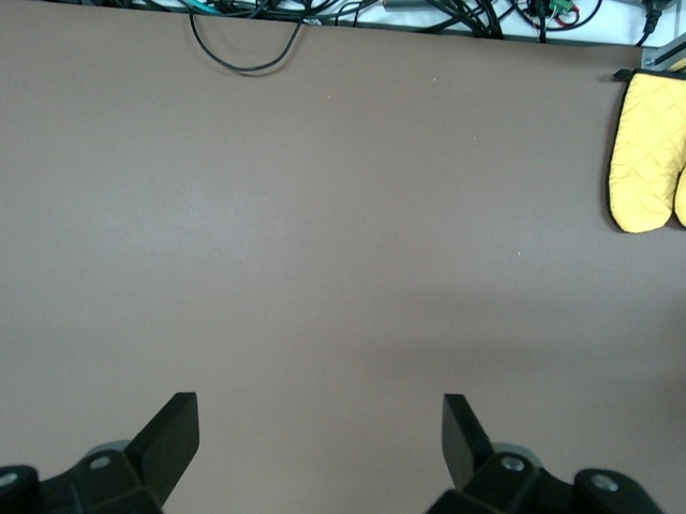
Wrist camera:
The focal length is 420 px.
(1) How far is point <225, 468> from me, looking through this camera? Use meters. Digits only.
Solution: 0.586
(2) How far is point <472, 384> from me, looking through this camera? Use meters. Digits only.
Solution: 0.599
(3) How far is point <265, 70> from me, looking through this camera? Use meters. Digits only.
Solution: 0.589
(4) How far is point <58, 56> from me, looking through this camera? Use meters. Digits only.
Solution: 0.577
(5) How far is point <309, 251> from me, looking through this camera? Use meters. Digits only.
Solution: 0.588
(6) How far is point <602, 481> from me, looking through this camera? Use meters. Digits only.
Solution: 0.095
